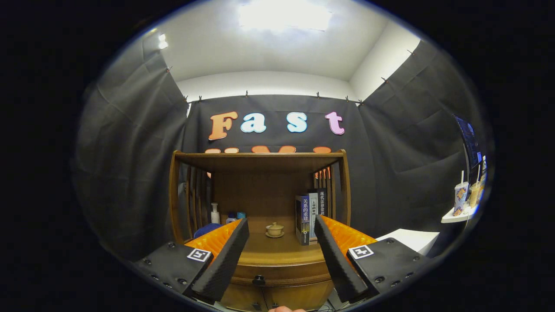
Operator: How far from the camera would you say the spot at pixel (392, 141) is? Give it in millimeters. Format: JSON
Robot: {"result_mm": 1035}
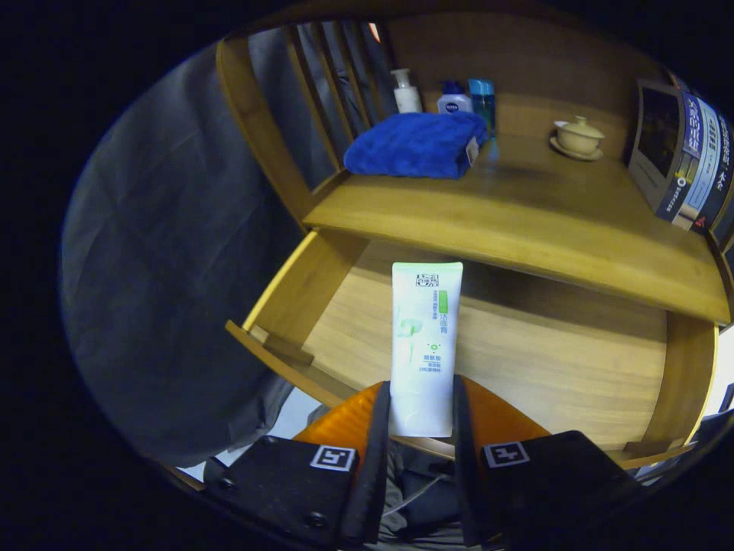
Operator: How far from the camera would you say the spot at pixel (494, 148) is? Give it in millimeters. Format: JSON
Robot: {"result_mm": 312}
